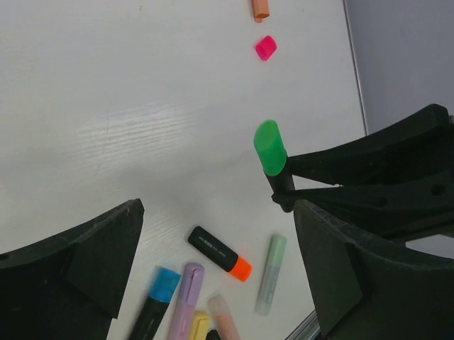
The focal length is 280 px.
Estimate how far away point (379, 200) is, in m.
0.18
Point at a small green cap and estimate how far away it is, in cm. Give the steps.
Pixel: (268, 144)
Endpoints: (261, 123), (278, 174)
Size in pixels = √((278 − 261)² + (174 − 123)²) = 54 px
Real size ≈ 3.8 cm
Distance from the camera = focal length × real size / size in pixels = 280 × 3.8 / 54 = 19.7 cm
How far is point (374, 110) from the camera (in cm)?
64.7
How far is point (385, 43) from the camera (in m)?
0.59
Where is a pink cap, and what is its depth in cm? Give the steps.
Pixel: (267, 46)
Endpoints: (260, 41), (272, 53)
Size in pixels = √((272 − 260)² + (53 − 41)²) = 17 px
Real size ≈ 2.5 cm
Distance from the camera = focal length × real size / size in pixels = 280 × 2.5 / 17 = 41.2 cm
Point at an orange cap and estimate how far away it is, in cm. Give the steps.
Pixel: (242, 270)
Endpoints: (237, 277), (246, 262)
Size in pixels = √((246 − 237)² + (277 − 262)²) = 17 px
Real size ≈ 2.4 cm
Distance from the camera = focal length × real size / size in pixels = 280 × 2.4 / 17 = 39.5 cm
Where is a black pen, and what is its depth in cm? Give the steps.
Pixel: (153, 309)
Endpoints: (145, 302), (165, 312)
Size in pixels = √((165 − 145)² + (312 − 302)²) = 22 px
Real size ≈ 2.5 cm
Distance from the camera = focal length × real size / size in pixels = 280 × 2.5 / 22 = 31.8 cm
